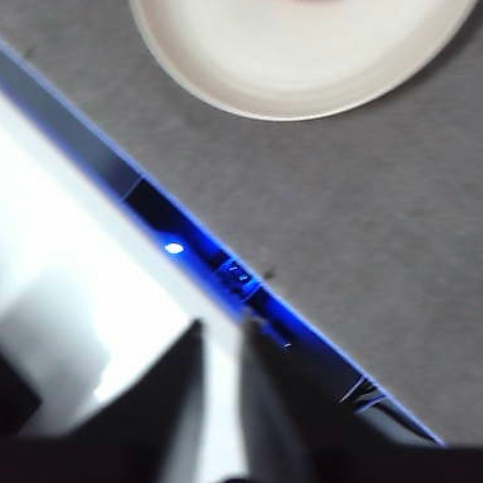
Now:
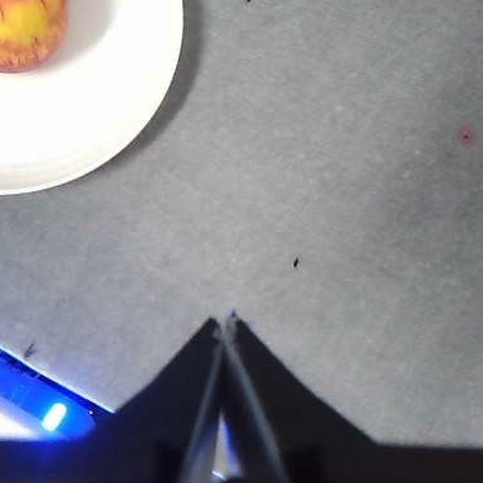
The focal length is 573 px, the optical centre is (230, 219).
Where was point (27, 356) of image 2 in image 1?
[266, 278]
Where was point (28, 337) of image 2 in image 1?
[270, 260]
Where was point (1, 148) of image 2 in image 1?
[272, 74]
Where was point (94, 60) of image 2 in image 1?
out of view
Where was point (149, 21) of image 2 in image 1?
out of view
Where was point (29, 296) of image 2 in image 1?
[276, 222]
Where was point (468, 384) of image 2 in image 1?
out of view
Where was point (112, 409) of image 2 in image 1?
[338, 347]
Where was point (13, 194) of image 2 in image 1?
[276, 121]
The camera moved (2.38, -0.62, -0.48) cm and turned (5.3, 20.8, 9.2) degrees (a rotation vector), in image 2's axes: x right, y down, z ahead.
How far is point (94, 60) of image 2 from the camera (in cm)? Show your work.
In image 1: out of view, so can't triangulate
Estimated depth ~ 34.5 cm
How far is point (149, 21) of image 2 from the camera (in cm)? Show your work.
In image 1: out of view, so can't triangulate
Estimated depth ~ 34.3 cm
